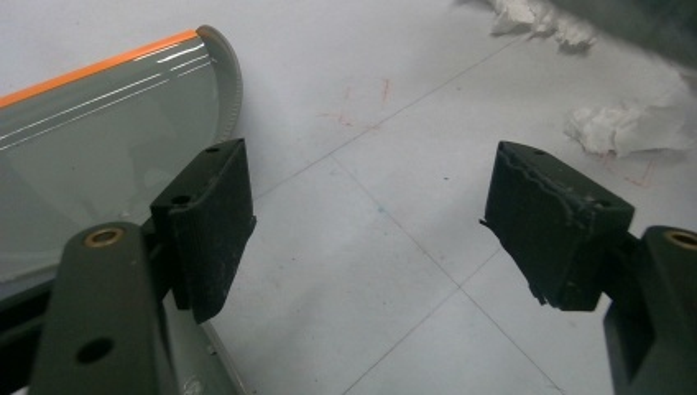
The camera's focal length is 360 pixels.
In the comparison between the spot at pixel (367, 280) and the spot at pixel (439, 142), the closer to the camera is the spot at pixel (367, 280).
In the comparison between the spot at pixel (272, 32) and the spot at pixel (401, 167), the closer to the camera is the spot at pixel (401, 167).
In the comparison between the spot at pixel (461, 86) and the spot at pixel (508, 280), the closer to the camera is the spot at pixel (508, 280).
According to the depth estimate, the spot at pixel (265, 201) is 0.18 m from the camera.
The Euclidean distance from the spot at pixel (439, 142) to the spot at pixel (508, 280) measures 0.08 m.
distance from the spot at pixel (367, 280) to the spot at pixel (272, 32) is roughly 0.19 m
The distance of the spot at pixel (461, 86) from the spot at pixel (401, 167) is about 0.08 m.
